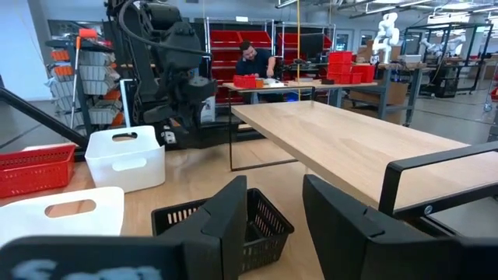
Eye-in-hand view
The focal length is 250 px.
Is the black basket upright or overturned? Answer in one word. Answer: Upright
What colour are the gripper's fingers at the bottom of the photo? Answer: Black
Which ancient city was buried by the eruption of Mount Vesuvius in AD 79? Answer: The Roman city of Pompeii was buried by the eruption.
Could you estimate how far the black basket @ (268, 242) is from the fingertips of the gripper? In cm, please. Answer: 20.5
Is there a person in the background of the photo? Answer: Yes, there is.
